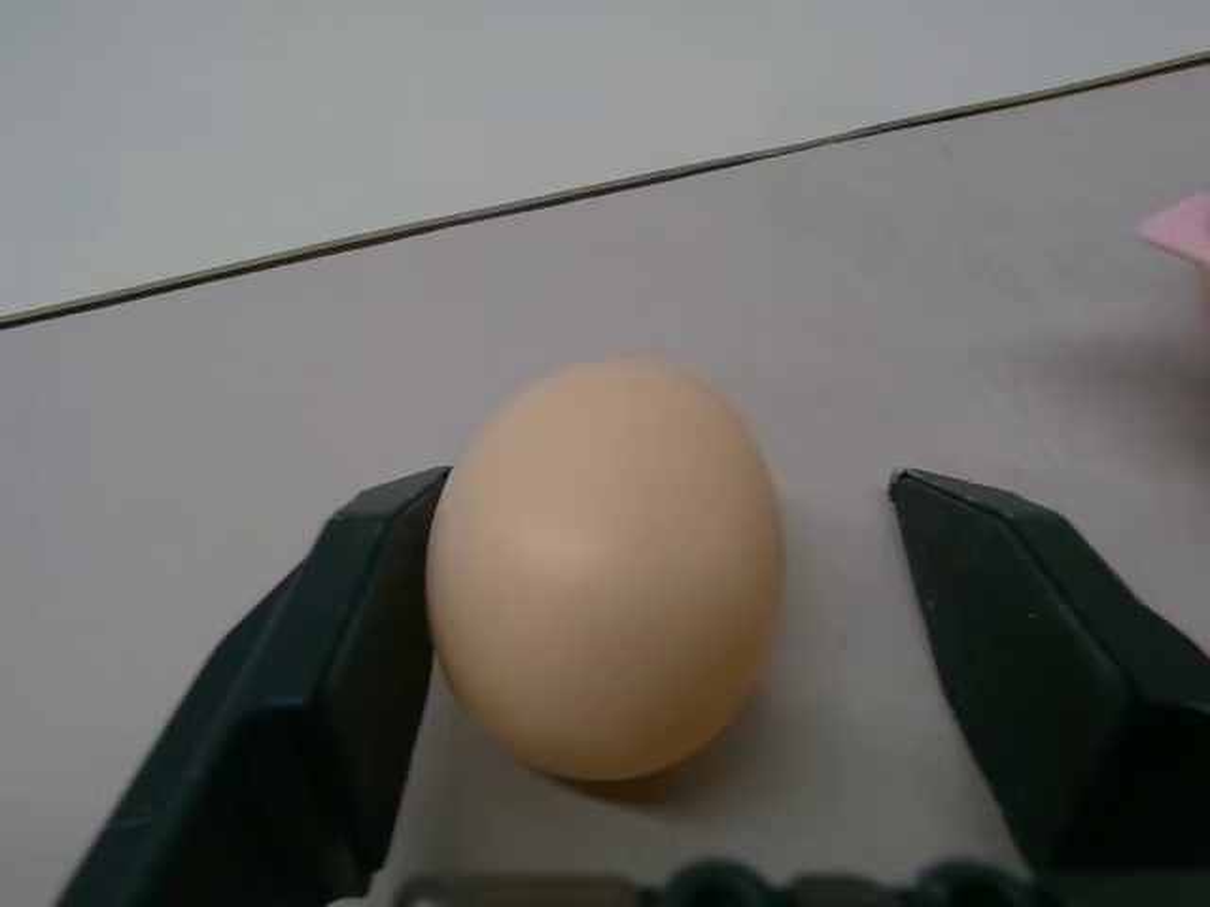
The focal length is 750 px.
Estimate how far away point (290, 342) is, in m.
0.14
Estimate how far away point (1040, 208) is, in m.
0.14
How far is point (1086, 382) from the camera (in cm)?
11.0
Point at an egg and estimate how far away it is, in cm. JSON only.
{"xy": [607, 556], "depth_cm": 6.4}
